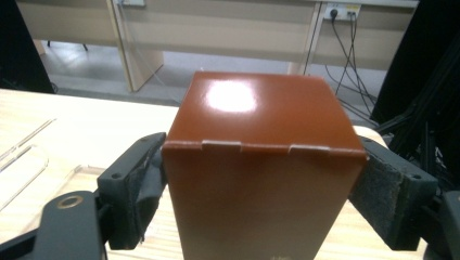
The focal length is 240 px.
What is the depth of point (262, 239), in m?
0.073
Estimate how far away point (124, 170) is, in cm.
6.4
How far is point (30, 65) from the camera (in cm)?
111.0
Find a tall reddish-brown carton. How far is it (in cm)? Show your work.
Location: (264, 154)
Endpoints: (165, 166), (362, 166)
Apparent size = 362 - 165 = 197 px
Physical size ≈ 4.4 cm
Distance = focal length × physical size / apparent size = 240 × 4.4 / 197 = 5.4 cm
